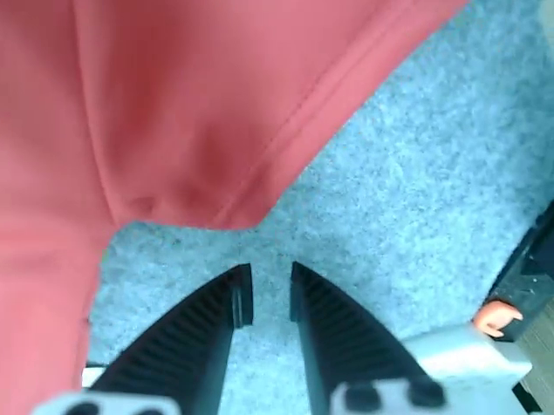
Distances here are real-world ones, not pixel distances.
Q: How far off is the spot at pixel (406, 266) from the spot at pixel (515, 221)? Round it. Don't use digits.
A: five centimetres
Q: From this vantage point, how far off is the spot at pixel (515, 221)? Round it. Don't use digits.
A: seventeen centimetres
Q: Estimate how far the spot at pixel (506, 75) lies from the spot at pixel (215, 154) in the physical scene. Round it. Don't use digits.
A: ten centimetres
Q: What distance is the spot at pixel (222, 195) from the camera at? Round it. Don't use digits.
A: fourteen centimetres
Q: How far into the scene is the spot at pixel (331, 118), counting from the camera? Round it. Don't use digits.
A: thirteen centimetres
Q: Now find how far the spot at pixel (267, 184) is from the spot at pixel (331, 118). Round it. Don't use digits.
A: three centimetres
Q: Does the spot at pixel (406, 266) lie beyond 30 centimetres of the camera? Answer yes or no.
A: no
